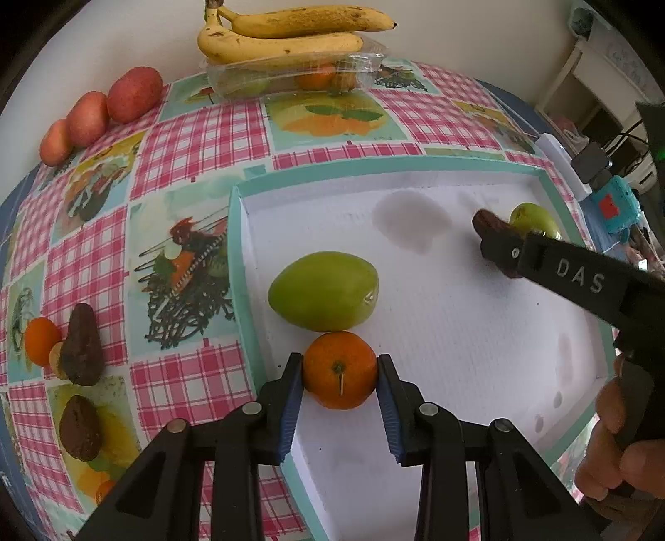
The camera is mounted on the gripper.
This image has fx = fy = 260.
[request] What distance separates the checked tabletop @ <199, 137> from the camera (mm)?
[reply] 170 millimetres
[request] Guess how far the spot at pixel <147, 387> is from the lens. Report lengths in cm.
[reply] 11.6 centimetres
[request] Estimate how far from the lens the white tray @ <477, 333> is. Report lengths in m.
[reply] 0.147 metres
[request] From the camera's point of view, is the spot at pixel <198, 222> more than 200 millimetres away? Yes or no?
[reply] no
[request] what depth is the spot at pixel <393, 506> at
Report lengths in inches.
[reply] 4.3 inches
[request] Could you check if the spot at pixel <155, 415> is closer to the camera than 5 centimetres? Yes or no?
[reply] no
